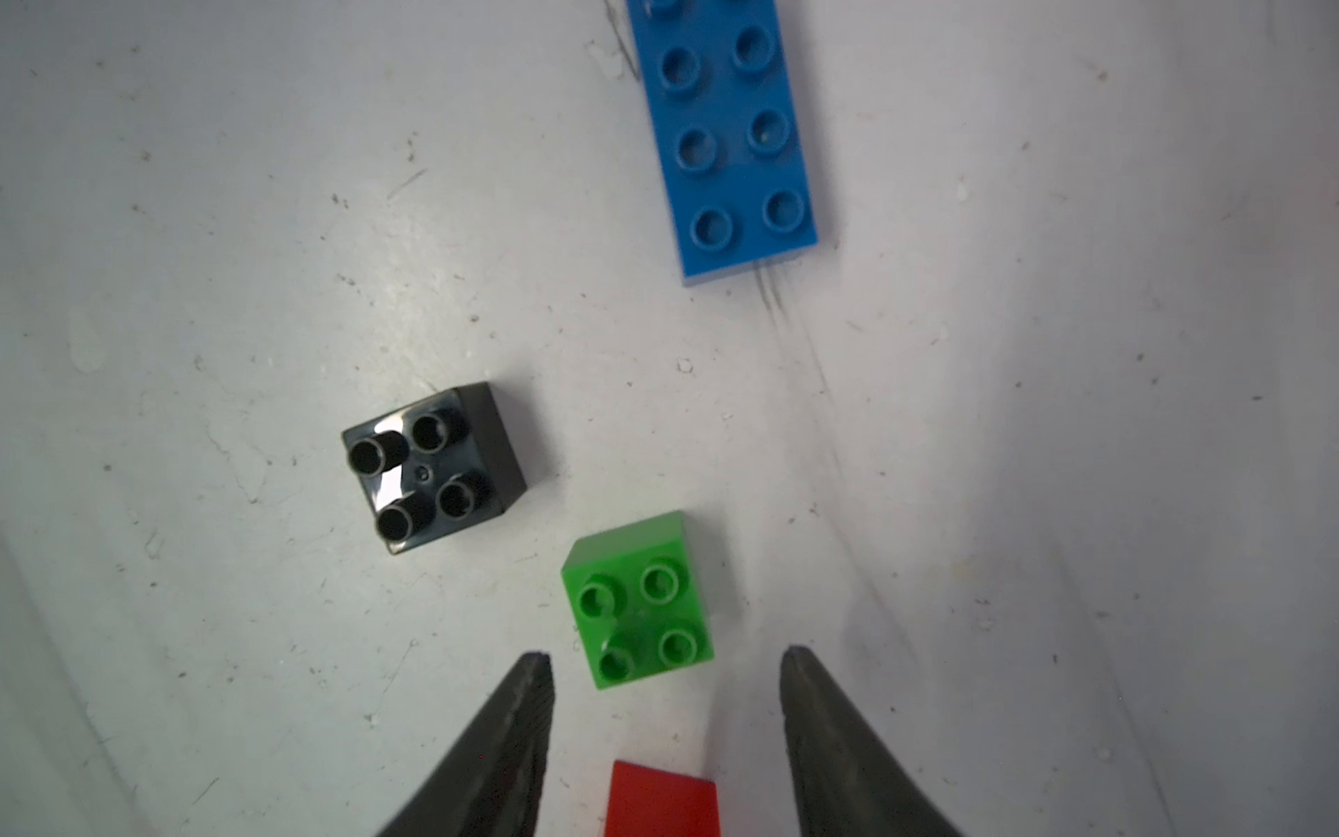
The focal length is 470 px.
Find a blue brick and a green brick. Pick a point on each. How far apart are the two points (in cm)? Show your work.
Blue brick: at (708, 44), depth ≈ 10.4 cm
Green brick: at (630, 585), depth ≈ 11.6 cm
Gap in the image plane ≈ 11.7 cm
Depth gap = 11.6 − 10.4 = 1.2 cm
Total distance = √(gap in the image plane² + depth gap²) = √(11.7² + 1.2²) = 11.8 cm
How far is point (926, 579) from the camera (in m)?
0.14
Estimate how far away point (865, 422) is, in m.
0.13
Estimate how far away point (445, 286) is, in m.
0.13
